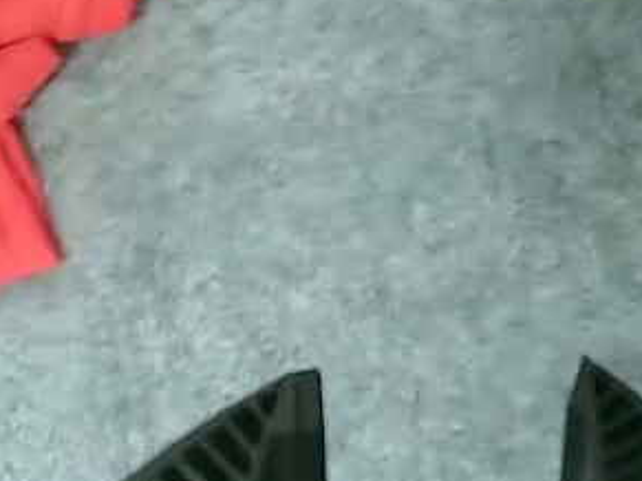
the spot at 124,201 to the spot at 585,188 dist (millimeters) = 124
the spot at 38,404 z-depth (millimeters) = 279
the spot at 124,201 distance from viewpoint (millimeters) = 276
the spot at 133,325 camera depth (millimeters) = 275
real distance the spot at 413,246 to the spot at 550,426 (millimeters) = 59
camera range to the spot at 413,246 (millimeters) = 262
